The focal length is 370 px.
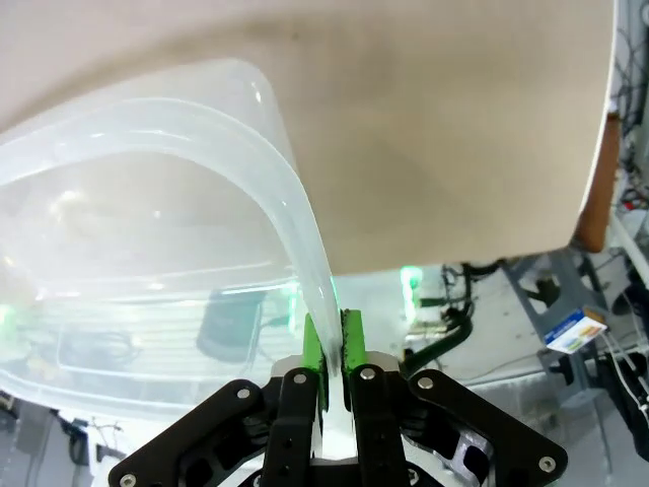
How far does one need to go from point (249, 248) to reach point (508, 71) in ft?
0.63

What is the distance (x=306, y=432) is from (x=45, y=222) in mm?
261

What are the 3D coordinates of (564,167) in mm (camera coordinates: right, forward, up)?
(160, 206, 56)

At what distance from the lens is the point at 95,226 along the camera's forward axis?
0.746ft

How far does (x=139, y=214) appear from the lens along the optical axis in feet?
0.73

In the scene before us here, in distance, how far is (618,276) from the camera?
1.50 m

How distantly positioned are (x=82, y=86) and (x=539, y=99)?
27.0cm

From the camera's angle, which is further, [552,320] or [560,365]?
[560,365]

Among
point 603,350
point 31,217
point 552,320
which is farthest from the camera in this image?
point 603,350

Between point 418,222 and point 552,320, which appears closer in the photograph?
point 418,222

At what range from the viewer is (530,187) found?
218mm

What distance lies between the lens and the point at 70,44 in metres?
0.15

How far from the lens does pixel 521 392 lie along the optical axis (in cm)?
234.9

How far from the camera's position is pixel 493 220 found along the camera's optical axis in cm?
24.0

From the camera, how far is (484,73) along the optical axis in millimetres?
168

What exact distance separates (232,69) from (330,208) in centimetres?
10.7

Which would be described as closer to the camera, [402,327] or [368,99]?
[368,99]

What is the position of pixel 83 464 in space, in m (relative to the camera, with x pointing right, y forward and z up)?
(-2.243, 2.479, -1.977)

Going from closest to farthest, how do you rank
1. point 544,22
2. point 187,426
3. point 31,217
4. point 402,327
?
point 187,426, point 544,22, point 31,217, point 402,327

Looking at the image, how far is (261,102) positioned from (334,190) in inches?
2.82

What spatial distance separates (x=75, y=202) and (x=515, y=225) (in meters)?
0.31

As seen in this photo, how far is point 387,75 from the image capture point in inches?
6.85

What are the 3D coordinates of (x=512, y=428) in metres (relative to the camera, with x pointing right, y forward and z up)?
(0.050, 0.082, -0.048)
